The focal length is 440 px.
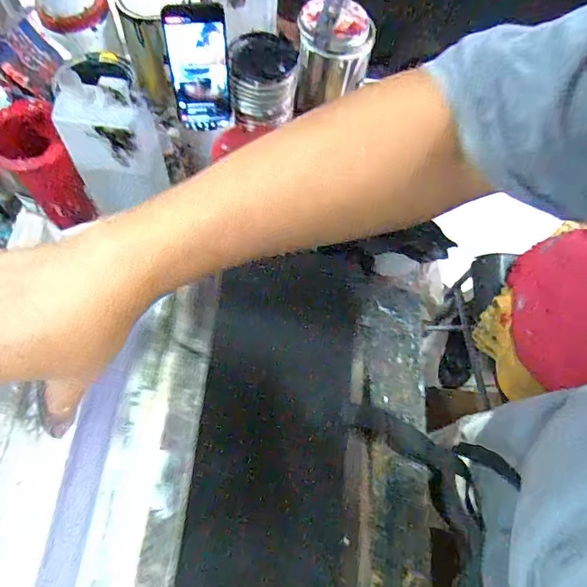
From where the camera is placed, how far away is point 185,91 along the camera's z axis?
61.7cm

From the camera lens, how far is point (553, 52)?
229 mm

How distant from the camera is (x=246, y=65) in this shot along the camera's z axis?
2.046 ft

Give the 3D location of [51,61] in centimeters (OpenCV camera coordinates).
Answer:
(-33.8, -32.2, 61.3)

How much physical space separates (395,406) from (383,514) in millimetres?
132

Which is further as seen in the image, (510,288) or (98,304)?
(510,288)

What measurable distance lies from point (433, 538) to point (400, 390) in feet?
0.585

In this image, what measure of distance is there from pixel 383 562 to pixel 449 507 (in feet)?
0.350

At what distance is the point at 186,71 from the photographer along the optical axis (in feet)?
1.961

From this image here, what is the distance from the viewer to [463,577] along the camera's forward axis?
495 mm

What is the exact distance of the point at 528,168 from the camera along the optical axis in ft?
0.813

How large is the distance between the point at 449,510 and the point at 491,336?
1.331 ft

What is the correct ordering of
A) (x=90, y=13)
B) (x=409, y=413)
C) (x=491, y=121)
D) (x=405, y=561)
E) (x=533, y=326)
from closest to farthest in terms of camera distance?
(x=491, y=121), (x=405, y=561), (x=409, y=413), (x=90, y=13), (x=533, y=326)

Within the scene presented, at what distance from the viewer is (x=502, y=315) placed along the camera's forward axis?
33.43 inches

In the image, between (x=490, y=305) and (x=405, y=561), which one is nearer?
(x=405, y=561)

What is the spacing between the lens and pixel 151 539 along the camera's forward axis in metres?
0.240

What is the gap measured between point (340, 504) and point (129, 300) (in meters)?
0.418

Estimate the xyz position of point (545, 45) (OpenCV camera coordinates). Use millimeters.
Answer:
(126, -124, 233)

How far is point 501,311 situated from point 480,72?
0.692 m

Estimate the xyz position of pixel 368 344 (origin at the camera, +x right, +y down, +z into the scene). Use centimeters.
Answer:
(10.2, 7.2, 60.6)

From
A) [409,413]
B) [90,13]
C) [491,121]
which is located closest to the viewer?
[491,121]

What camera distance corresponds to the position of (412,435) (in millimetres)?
562

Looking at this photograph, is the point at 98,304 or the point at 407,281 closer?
the point at 98,304
